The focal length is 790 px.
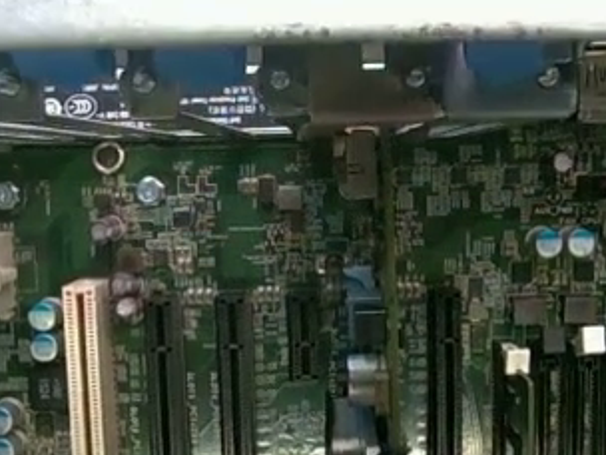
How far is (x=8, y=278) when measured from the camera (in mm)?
223

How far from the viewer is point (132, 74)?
119 mm

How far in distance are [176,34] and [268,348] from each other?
16.3 cm

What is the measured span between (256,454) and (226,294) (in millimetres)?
49

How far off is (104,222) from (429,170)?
3.68 inches

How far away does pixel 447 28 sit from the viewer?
0.257ft

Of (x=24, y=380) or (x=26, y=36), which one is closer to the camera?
(x=26, y=36)

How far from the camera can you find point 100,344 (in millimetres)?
223

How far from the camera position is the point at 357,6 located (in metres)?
0.078

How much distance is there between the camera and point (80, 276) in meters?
0.234

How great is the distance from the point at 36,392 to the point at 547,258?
0.505 feet

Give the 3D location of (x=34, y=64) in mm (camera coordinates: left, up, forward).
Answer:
(36, 22, 109)

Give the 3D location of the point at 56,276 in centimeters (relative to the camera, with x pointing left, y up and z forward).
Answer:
(7.1, -1.4, 23.4)

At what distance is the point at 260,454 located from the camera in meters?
0.235

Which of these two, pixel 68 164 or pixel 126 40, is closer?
pixel 126 40

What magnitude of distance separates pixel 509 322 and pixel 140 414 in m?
0.112

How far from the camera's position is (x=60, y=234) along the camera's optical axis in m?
0.233

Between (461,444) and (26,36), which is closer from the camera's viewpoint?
(26,36)

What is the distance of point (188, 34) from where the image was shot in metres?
0.080

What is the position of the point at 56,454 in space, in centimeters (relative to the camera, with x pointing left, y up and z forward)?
(7.2, -6.7, 23.8)
